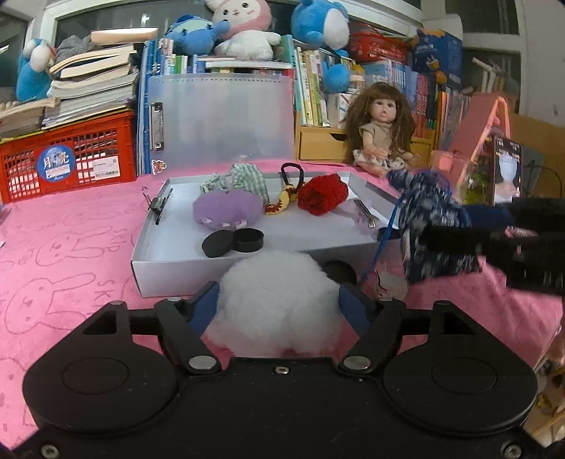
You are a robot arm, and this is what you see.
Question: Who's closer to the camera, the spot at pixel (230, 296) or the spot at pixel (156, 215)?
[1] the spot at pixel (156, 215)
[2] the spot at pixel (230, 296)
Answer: 2

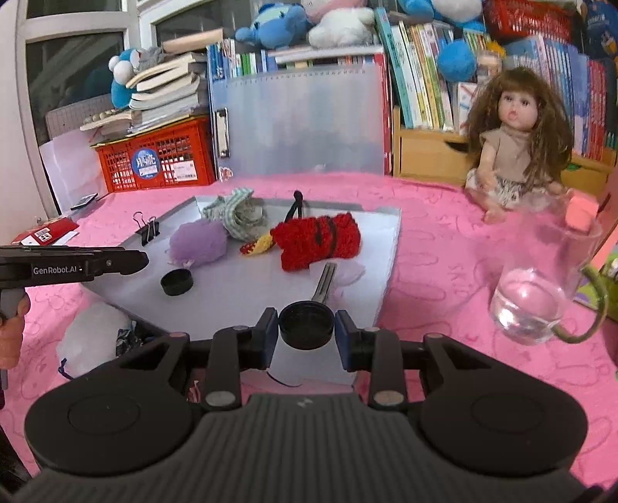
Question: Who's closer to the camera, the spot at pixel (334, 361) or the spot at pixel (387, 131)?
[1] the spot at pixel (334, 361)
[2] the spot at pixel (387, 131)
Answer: 1

